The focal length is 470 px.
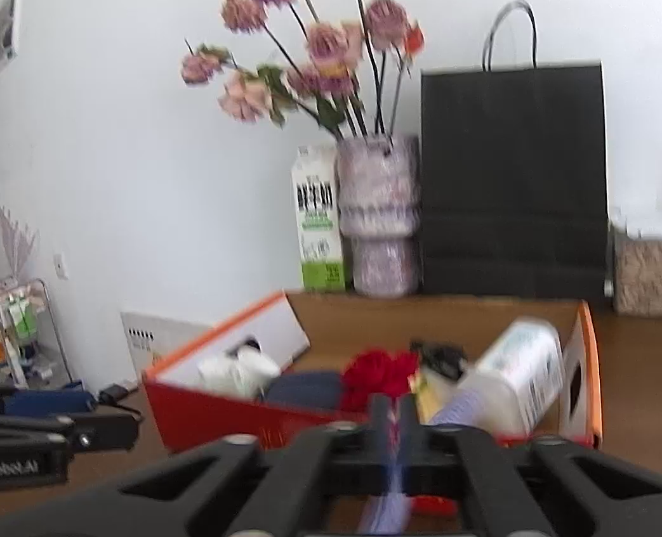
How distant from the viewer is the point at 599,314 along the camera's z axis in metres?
0.548

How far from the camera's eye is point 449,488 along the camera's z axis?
8.6 cm

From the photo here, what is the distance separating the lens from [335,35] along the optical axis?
1.775 ft

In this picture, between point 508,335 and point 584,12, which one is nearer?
point 508,335

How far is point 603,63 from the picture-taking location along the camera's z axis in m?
0.555

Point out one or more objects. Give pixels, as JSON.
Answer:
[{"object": "box", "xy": [581, 375]}, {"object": "purple cloth", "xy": [391, 495]}]

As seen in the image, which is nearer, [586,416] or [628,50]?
[586,416]

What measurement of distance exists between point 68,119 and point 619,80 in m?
1.452

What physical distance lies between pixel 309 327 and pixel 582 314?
0.984ft

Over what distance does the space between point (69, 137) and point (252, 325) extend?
1.205 metres

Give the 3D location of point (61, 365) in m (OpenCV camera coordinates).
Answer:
(-1.112, 0.373, 1.673)

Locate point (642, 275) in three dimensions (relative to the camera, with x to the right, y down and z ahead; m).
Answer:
(0.394, 0.005, 0.509)

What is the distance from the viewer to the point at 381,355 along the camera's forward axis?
305 millimetres

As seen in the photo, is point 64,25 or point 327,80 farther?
point 64,25

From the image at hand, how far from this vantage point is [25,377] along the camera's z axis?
1.524 meters

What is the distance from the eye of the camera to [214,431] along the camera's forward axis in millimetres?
327

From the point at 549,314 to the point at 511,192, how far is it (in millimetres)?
221

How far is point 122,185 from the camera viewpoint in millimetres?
1185
